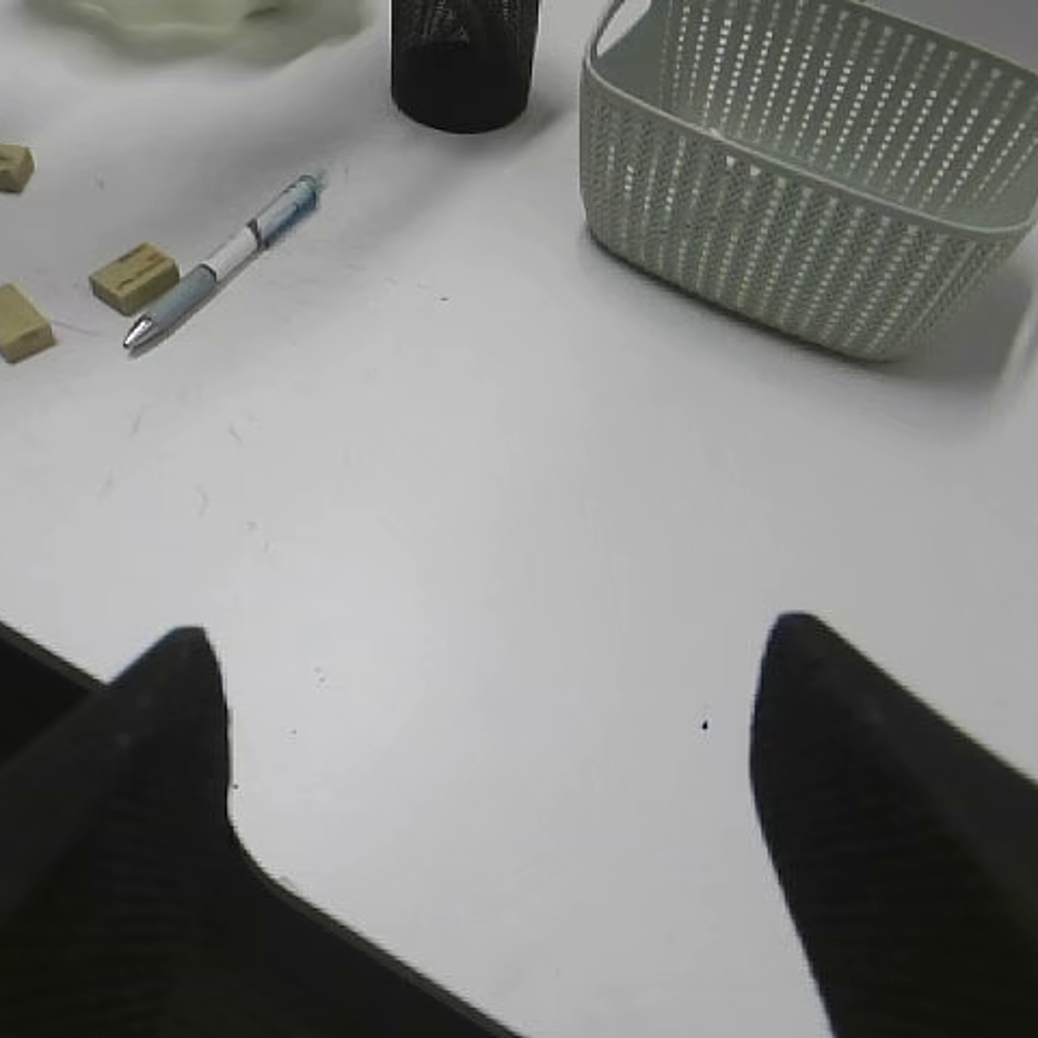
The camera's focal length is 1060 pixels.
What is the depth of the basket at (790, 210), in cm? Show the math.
True size: about 18.8 cm
Opposite edges: (585, 72), (1015, 243)
Apparent size = sqrt((1015 - 585)^2 + (243 - 72)^2) = 463 px
Distance = focal length * true size / apparent size = 1060 * 18.8 / 463 = 43.0 cm
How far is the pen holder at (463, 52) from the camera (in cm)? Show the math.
True size: about 7.4 cm
Opposite edges: (392, 67), (530, 67)
Apparent size = 530 - 392 = 138 px
Distance = focal length * true size / apparent size = 1060 * 7.4 / 138 = 56.8 cm
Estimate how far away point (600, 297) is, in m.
0.500
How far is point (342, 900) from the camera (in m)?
0.321
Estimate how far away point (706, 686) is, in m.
0.375
